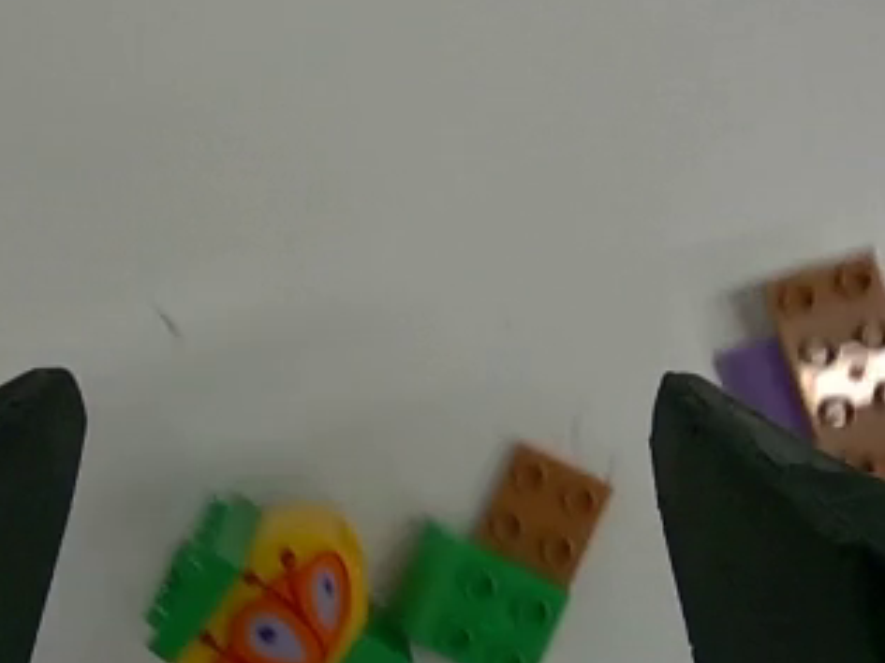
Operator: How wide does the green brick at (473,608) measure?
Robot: 3.2 centimetres
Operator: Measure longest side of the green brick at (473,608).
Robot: 4.5 centimetres
